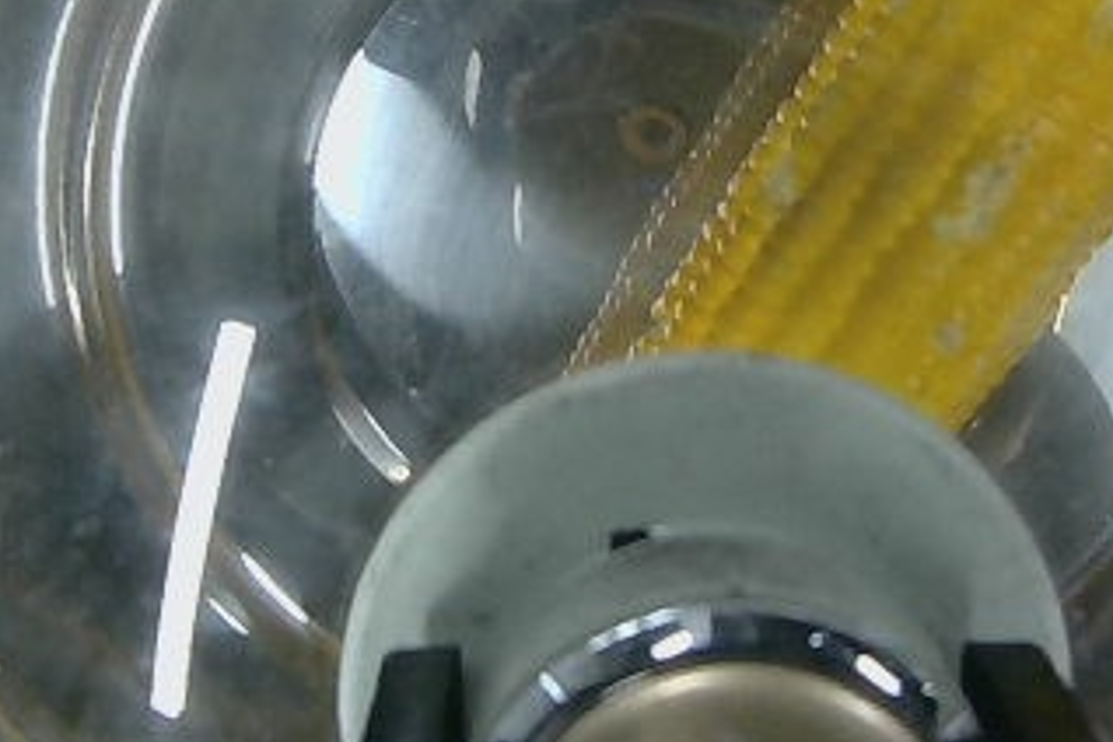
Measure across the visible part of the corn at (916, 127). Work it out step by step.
Physical size ≈ 5.5 cm
Edges: (772, 33), (1094, 244)
Apparent size = √((1094 - 772)² + (244 - 33)²) = 385 px
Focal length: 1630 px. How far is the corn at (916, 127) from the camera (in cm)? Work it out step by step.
Depth = focal length · physical size / apparent size = 1630 · 5.5 / 385 = 23.3 cm
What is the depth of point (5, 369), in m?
0.229
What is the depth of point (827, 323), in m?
0.218
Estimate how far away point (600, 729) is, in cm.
13.3
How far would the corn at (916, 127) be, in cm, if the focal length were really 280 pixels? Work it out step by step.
Depth = focal length · physical size / apparent size = 280 · 5.5 / 385 = 4.0 cm
